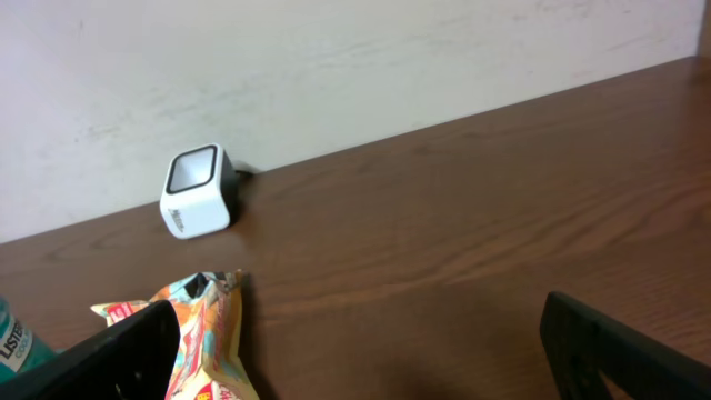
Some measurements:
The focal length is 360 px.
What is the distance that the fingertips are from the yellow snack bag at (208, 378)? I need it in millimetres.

~171 millimetres

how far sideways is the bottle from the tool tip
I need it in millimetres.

left: 253 millimetres

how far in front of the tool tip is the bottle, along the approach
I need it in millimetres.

~129 millimetres

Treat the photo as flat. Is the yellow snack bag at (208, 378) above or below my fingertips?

below

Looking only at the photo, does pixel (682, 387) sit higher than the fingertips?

no

